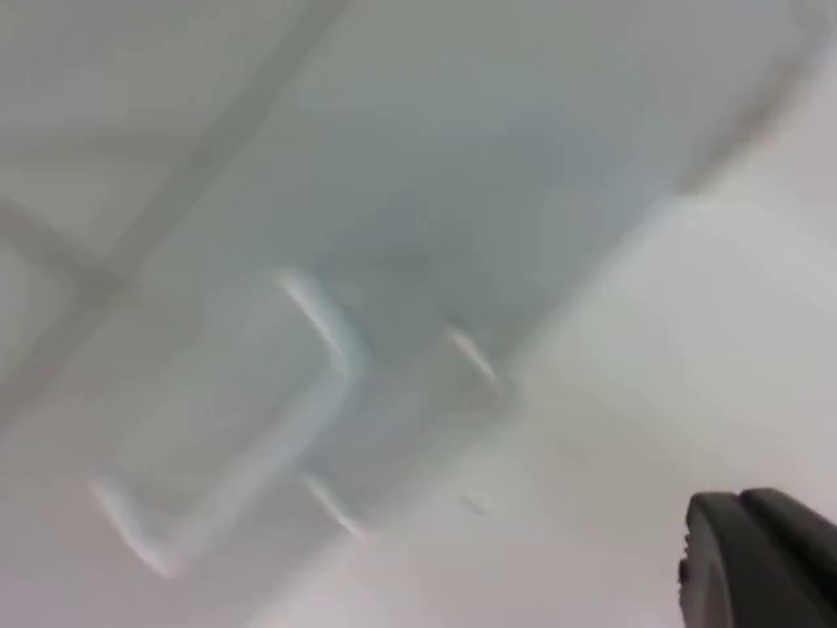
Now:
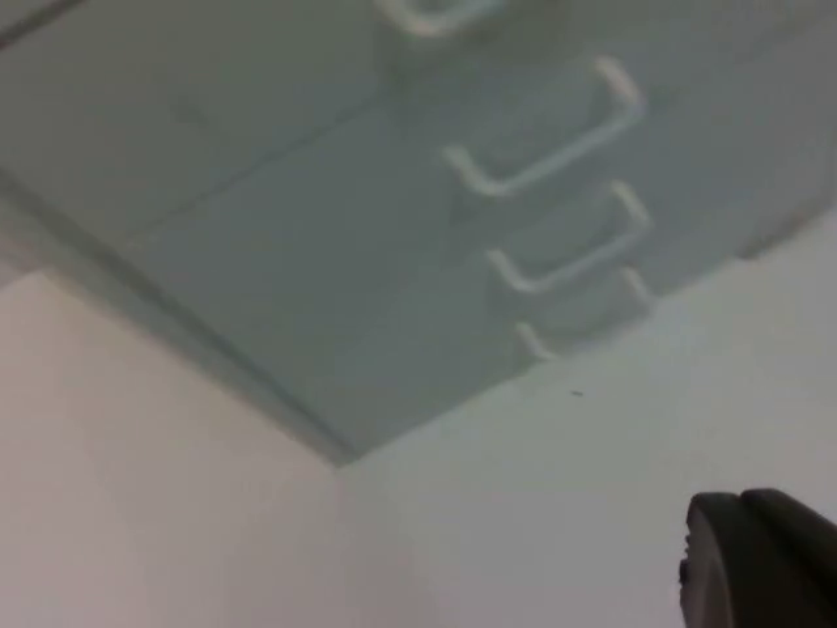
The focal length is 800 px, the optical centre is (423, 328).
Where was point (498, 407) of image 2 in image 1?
[370, 547]
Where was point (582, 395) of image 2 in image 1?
[479, 496]
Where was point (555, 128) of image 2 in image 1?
out of view
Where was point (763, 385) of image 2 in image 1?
[758, 402]
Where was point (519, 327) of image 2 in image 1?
[303, 472]
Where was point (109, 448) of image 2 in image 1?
out of view
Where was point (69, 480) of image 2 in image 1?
out of view
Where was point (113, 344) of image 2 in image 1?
out of view
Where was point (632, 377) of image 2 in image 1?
[544, 444]
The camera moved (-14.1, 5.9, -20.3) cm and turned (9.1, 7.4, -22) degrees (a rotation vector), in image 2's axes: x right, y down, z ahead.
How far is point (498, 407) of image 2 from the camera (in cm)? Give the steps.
Same point in image 1: (370, 547)
Lens distortion: small
With the camera's turn undone = (370, 547) rotated by (-9.1, -7.4, 22) degrees = (150, 635)
Disparity in x = 150 - 498 = -348 px
Pixels from centre = 150 - 423 = -273 px
Depth = (focal length * move right - pixels from centre * move ahead) / disparity = (800 * (-14.1) - (-273) * (-20.3)) / (-348) = (-11280 - 5541.9) / (-348) = -16821.9 / (-348) = 48.3 cm
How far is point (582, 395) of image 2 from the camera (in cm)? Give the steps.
Same point in image 1: (479, 496)
Lens distortion: small
With the camera's turn undone = (479, 496) rotated by (-9.1, -7.4, 22) degrees = (282, 622)
Disparity in x = 282 - 582 = -300 px
Pixels from centre = 282 - 423 = -141 px
Depth = (focal length * move right - pixels from centre * move ahead) / disparity = (800 * (-14.1) - (-141) * (-20.3)) / (-300) = (-11280 - 2862.3) / (-300) = -14142.3 / (-300) = 47.1 cm
